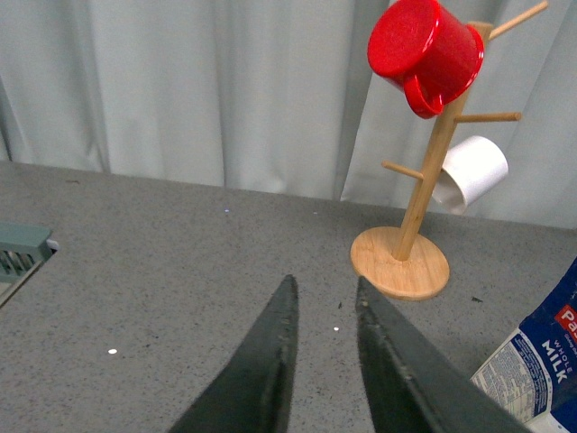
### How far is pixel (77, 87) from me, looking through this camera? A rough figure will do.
The depth is 545 mm.

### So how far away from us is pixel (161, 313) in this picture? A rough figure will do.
394 mm.

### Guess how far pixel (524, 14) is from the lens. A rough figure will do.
About 317 mm.

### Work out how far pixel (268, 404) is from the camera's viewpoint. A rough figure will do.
Around 60 mm.

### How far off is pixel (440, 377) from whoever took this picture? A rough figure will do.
It's about 64 mm away.

